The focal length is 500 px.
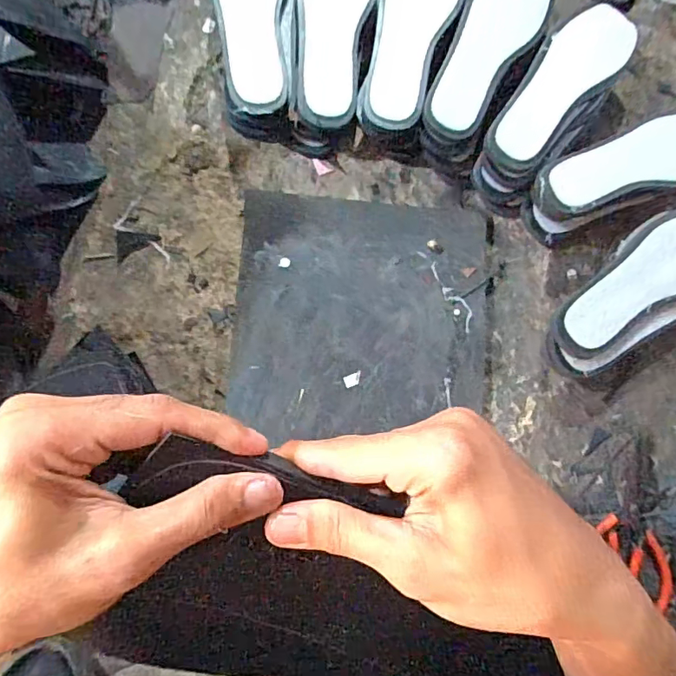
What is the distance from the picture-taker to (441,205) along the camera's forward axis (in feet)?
2.08

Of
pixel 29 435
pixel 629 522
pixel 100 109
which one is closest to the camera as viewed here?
pixel 29 435

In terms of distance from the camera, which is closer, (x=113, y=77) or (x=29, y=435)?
(x=29, y=435)

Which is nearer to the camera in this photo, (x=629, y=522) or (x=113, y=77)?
(x=629, y=522)

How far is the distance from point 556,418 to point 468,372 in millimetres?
118

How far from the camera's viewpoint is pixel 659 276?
560mm

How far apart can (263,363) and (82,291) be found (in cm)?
22.0

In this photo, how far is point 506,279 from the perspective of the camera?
2.026 feet

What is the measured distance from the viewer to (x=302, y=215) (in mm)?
609

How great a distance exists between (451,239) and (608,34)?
30.3cm

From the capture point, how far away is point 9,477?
6.46 inches

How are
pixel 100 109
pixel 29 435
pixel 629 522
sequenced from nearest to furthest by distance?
pixel 29 435
pixel 629 522
pixel 100 109

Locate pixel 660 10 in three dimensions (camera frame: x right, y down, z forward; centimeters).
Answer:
(44.5, -44.9, 70.6)

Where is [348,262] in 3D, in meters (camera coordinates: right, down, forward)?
(0.013, -0.089, 0.600)

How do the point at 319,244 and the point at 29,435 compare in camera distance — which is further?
the point at 319,244

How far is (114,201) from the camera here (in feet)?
1.91

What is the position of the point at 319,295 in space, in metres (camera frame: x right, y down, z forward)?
(-0.021, -0.049, 0.588)

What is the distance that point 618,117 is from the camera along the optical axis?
2.164 ft

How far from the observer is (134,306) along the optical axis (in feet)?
1.88

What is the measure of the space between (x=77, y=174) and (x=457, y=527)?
575 mm

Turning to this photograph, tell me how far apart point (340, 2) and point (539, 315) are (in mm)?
435

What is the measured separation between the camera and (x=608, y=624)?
0.18m

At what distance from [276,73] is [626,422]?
0.57 meters
